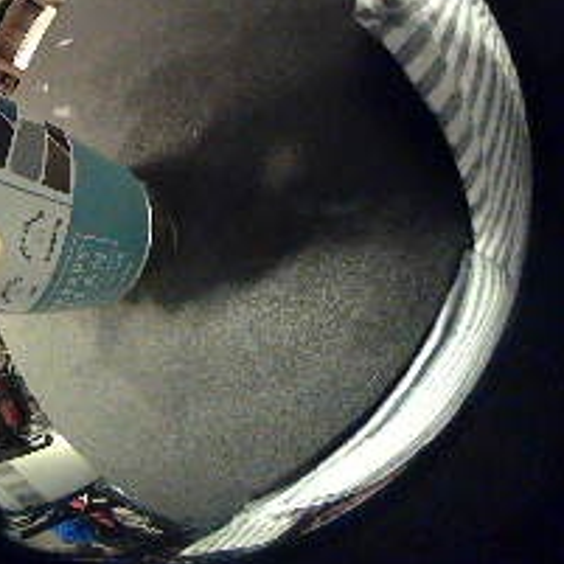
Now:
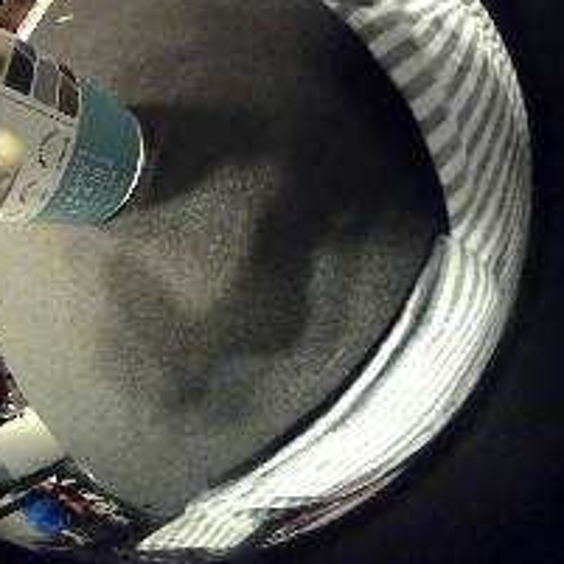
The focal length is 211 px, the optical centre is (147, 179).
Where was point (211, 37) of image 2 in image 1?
[227, 55]
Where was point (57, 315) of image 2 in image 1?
[86, 352]
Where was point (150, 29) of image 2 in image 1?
[157, 49]
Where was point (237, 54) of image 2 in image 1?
[257, 72]
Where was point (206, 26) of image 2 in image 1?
[218, 42]
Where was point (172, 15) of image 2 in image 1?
[180, 32]
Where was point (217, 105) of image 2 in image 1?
[243, 130]
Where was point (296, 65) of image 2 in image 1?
[320, 81]
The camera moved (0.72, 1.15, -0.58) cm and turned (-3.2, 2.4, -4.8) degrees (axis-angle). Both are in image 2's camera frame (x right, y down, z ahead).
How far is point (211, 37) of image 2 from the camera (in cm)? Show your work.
Same point in image 1: (227, 55)
Lens distortion: too large to triangulate
Depth ≈ 9.8 cm
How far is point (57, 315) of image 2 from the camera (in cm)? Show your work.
Same point in image 1: (86, 352)
Lens distortion: too large to triangulate
Depth ≈ 12.1 cm
